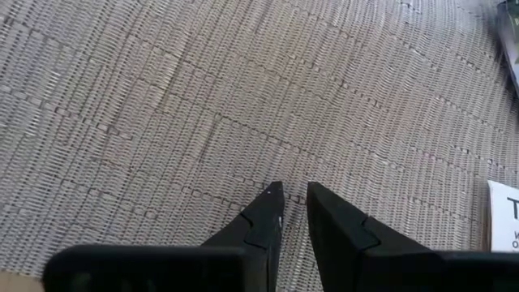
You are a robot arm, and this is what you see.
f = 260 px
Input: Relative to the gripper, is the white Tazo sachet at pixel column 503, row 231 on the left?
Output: no
